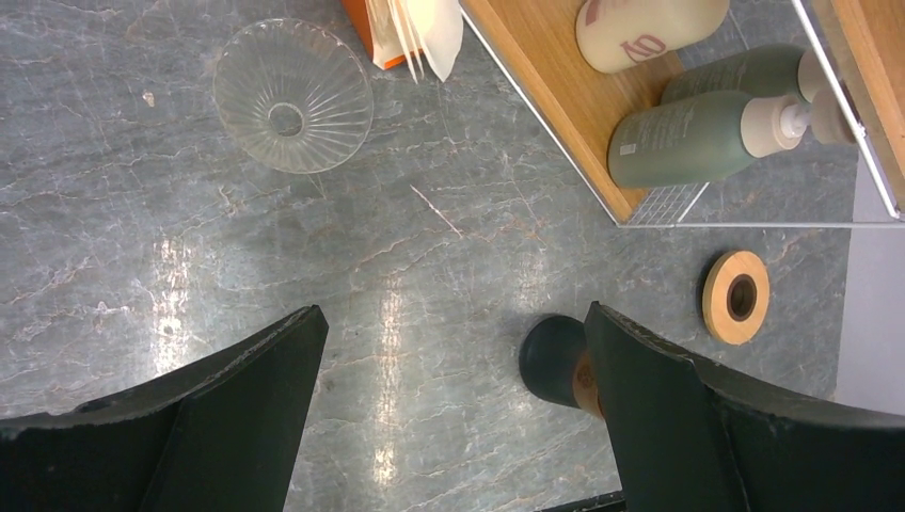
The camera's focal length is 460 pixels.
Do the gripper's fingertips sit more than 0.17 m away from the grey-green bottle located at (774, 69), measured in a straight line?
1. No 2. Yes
2. Yes
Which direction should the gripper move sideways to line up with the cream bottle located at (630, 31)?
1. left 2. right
2. right
